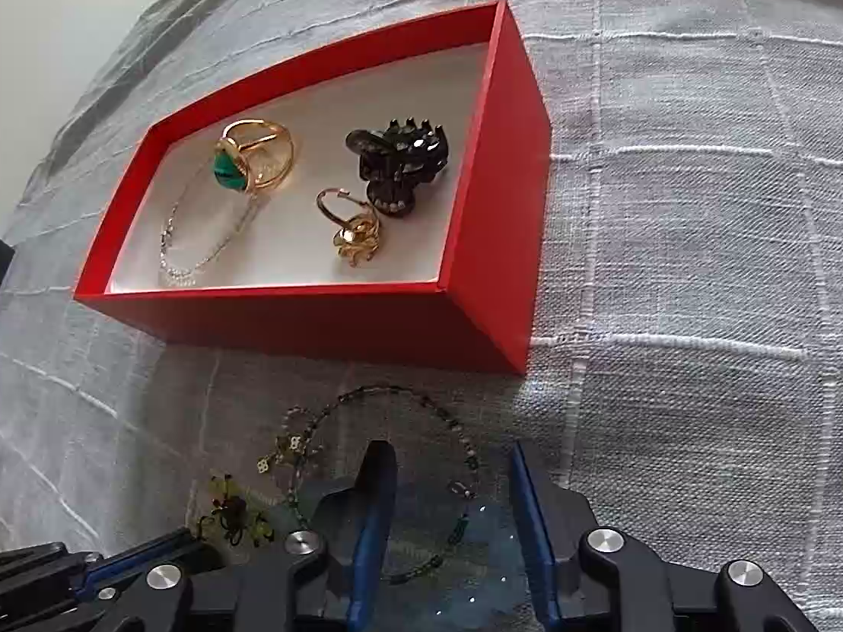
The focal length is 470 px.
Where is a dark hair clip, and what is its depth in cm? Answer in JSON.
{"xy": [399, 165], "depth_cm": 10.9}
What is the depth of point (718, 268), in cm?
11.9
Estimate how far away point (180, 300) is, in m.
0.12
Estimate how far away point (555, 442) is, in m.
0.12
